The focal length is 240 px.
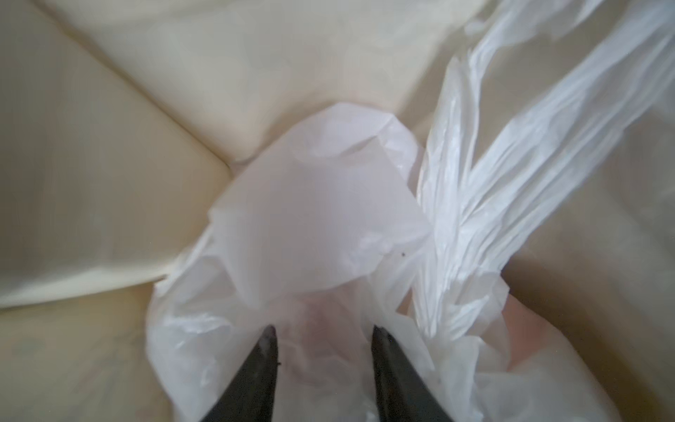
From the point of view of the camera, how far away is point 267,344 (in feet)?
0.271

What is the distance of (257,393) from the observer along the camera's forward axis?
0.068 meters

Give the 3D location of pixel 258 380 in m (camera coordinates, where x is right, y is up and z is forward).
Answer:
(-0.020, -0.048, 0.069)

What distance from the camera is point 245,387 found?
65 millimetres

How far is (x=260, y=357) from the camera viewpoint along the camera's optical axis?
0.076 meters

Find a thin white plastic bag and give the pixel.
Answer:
(321,204)

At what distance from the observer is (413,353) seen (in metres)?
0.128

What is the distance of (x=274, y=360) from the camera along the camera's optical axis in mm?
89

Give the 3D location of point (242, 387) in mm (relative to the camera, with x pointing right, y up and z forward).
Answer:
(-23, -47, 65)

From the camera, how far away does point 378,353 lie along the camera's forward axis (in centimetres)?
8.7

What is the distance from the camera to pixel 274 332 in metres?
0.090
